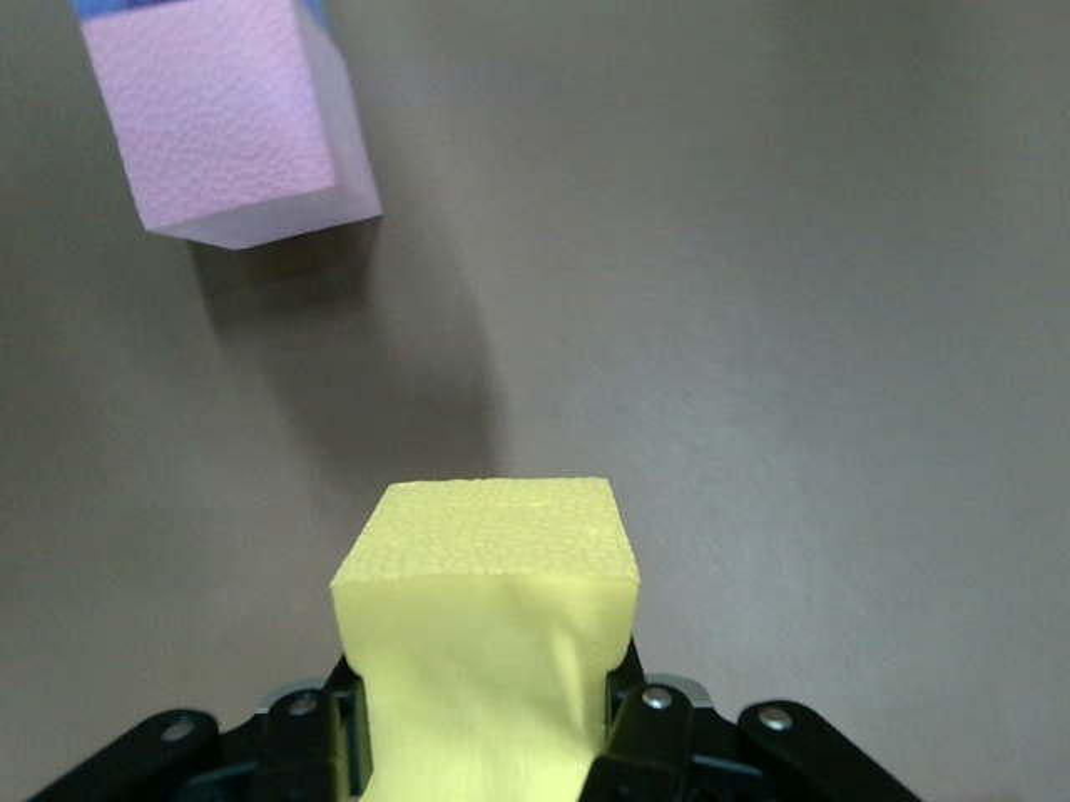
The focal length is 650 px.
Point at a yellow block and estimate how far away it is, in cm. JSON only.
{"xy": [485, 593], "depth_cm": 12.3}
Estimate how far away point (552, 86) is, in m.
0.245
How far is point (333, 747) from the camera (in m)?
0.098
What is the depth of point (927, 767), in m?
0.286
